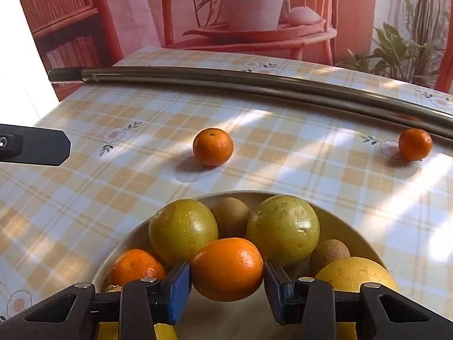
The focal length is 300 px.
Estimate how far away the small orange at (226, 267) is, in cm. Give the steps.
Real size ≈ 2.9 cm
Endpoints: (226, 238), (226, 301)
Size in the image = 301 - 238 = 63 px
Distance from the camera = focal length · real size / size in the image = 300 · 2.9 / 63 = 13.8 cm
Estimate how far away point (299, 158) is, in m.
0.283
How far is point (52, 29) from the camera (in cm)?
53.1
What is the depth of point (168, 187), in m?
0.277
